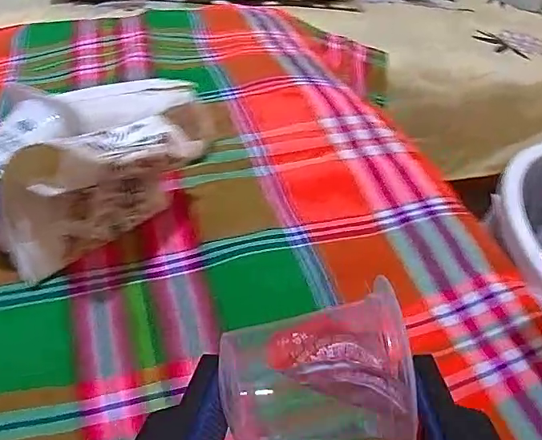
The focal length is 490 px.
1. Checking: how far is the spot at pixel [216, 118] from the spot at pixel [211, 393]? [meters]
0.231 m
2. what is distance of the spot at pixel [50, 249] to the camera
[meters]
0.203 m
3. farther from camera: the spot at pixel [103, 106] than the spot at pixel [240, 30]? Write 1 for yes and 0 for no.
0
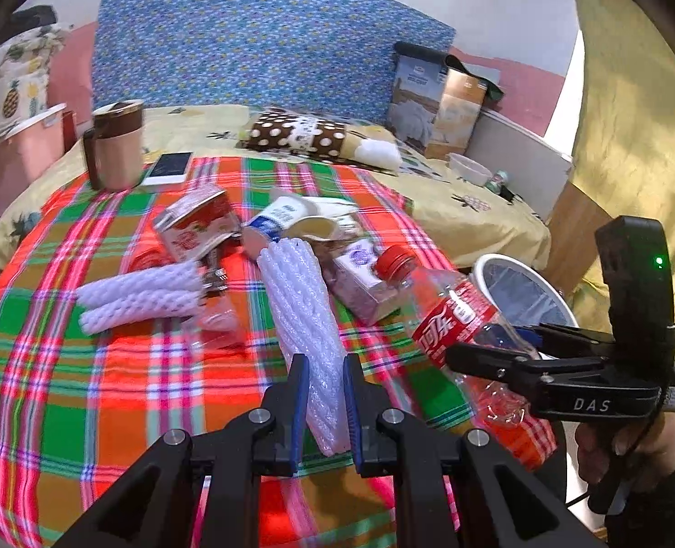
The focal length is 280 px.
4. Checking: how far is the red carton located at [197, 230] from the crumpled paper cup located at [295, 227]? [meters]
0.090 m
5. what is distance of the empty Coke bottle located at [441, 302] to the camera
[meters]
0.168 m
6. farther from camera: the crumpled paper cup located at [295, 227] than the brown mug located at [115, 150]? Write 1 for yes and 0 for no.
0
